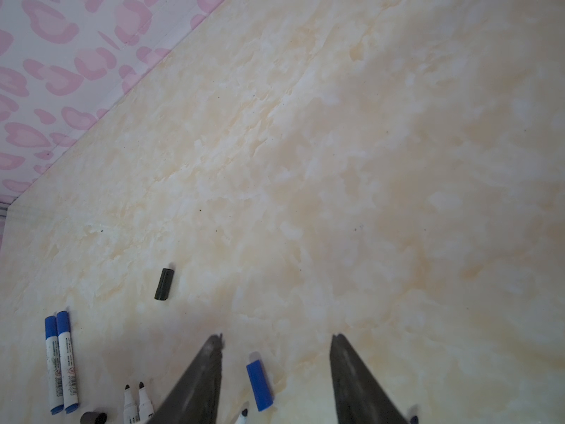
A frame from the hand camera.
What's the z-distance of the spot at pixel column 524, row 375 from the camera in centimetres? Just the number. 15.0
Depth-wise, which is further back, the spot at pixel column 518, row 361 or the spot at pixel column 255, row 405? spot at pixel column 255, row 405
The spot at pixel column 7, row 368 and the spot at pixel column 221, row 344: which of them is farther from the lens? spot at pixel column 7, row 368
how about the spot at pixel column 145, row 94, is it farther than 59 centimetres from the camera no
